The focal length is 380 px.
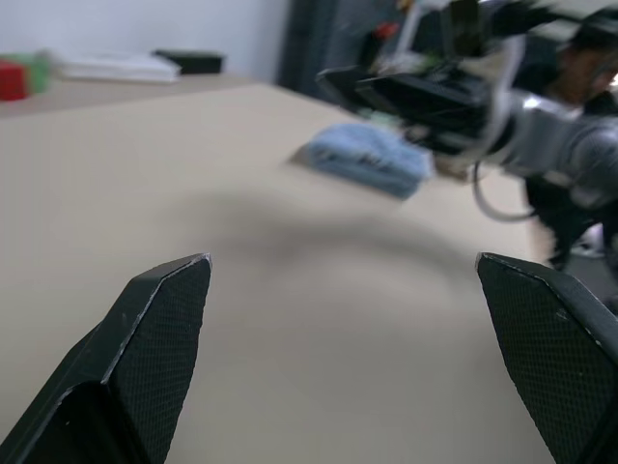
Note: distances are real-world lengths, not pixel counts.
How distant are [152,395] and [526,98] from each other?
33.5 centimetres

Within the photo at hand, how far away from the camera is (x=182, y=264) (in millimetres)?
89

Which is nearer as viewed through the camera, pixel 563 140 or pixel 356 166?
pixel 563 140

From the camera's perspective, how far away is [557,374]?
0.226ft

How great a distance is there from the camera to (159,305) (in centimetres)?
7.3

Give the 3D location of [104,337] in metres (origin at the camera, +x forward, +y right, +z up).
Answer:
(0.062, -0.033, -0.017)

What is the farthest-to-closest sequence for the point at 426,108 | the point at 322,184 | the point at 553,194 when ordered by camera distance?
the point at 322,184 > the point at 553,194 > the point at 426,108

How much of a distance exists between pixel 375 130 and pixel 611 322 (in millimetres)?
523

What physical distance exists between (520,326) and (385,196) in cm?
40.6

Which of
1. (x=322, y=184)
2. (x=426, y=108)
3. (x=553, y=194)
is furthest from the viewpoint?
(x=322, y=184)

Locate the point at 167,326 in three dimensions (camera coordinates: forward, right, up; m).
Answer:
(0.075, -0.027, -0.018)

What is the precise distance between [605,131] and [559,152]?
3.5cm

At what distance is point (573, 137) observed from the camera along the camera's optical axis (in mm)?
308

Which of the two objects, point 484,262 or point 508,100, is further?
point 508,100

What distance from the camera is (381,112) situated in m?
0.257

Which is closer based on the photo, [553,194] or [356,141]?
[553,194]

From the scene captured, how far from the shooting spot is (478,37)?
25.1cm

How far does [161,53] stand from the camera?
0.736m

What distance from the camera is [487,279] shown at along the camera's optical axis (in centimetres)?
9.4

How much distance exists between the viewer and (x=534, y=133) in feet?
0.998

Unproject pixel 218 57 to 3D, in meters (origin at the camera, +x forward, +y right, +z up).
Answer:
(0.823, -0.191, 0.381)

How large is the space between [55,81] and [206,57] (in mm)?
317

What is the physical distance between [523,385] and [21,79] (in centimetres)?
59.4
